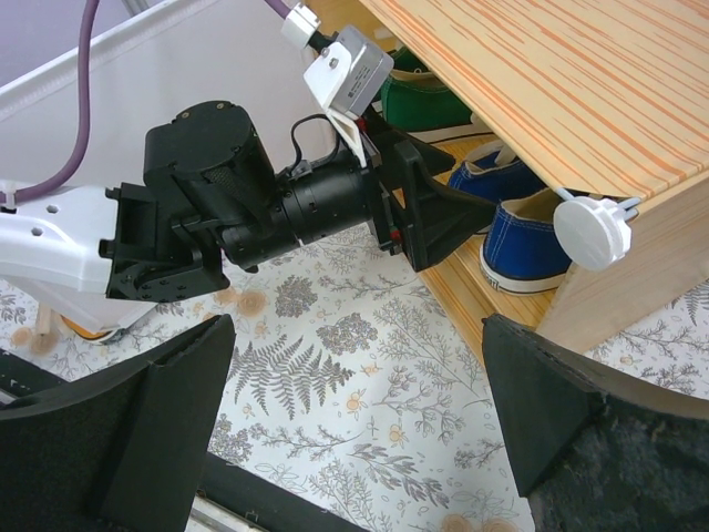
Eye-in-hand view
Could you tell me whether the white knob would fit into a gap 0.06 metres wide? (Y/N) Y
